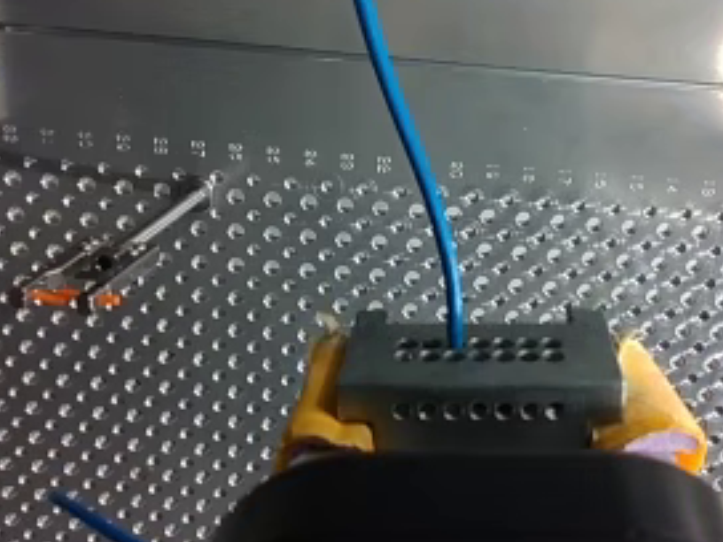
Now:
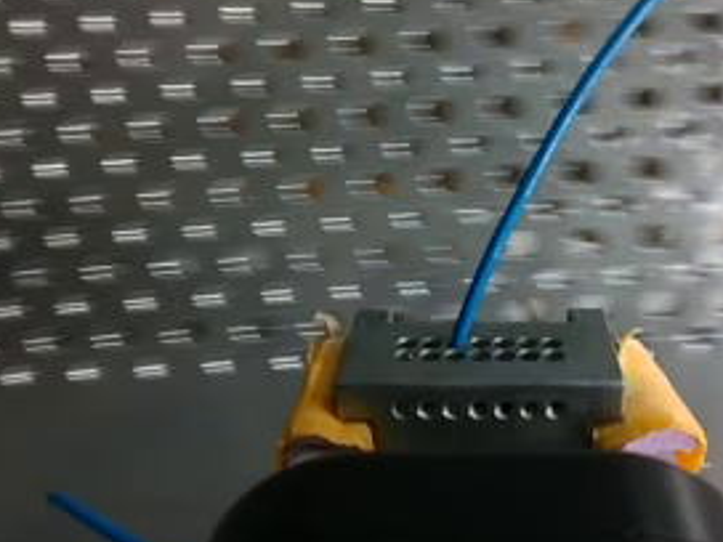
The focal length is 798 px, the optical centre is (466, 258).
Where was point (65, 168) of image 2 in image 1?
out of view
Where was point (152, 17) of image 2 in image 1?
out of view
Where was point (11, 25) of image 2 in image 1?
out of view
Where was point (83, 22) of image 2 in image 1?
out of view
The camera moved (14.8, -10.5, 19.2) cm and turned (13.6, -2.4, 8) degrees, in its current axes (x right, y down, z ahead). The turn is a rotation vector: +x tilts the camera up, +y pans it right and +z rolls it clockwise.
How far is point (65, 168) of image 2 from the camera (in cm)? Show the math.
In image 1: out of view, so can't triangulate
Estimated depth ≈ 23.0 cm
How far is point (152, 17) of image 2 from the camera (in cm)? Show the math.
In image 1: out of view, so can't triangulate
Estimated depth ≈ 22.6 cm
